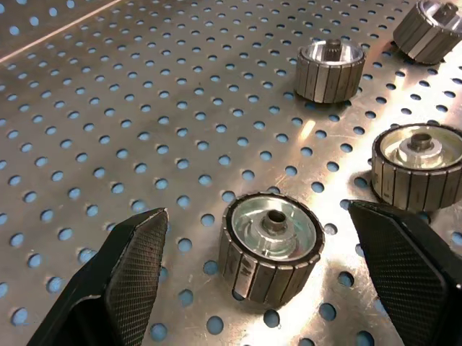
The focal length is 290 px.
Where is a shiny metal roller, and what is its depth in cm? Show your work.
Position in the image: (271, 241)
Edges: (254, 301), (282, 195)
Span in pixels = √((282 − 254)² + (301 − 195)²) = 110 px
Actual span ≈ 4.1 cm
Distance from the camera = focal length × actual span ÷ span in pixels = 290 × 4.1 ÷ 110 = 10.8 cm
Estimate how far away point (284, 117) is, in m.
0.173
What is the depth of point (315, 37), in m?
0.223
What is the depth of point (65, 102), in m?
0.186
